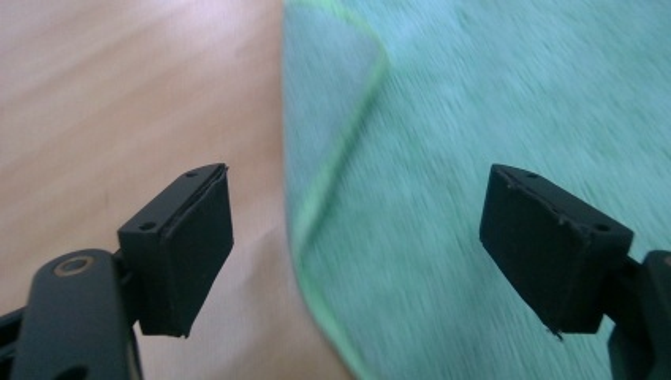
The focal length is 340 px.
the spot at pixel 556,220 vs the spot at pixel 331,159, which is further away
Tell me briefly.
I think the spot at pixel 331,159.
How far is the spot at pixel 197,103 from me, looking through this camera? Tell me briefly.
About 15.2 centimetres from the camera.
In terms of distance from the camera, does the spot at pixel 187,268 exceed the spot at pixel 192,165? (yes/no)
No.
Where along the depth axis is the spot at pixel 171,140, counting from the camera? Tell me briefly.
Maybe 14.6 centimetres.
what is distance of the spot at pixel 230,111 to the camera
Tell me briefly.
The depth is 15.0 centimetres.
